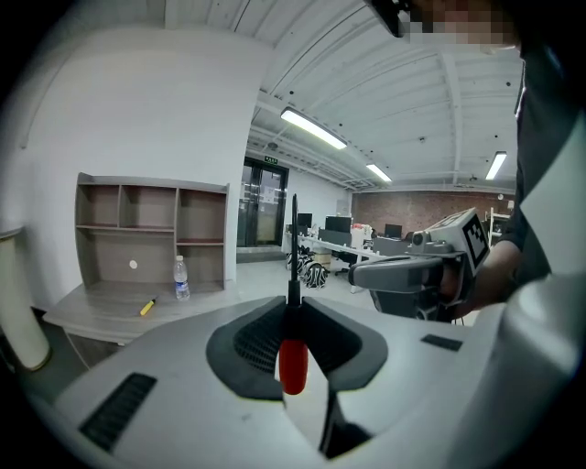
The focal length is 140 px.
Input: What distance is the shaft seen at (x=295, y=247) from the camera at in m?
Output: That's 0.11 m.
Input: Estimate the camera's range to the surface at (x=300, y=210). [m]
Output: 4.18 m or so.
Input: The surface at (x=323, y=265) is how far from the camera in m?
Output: The camera is 3.01 m from the surface at (x=323, y=265).
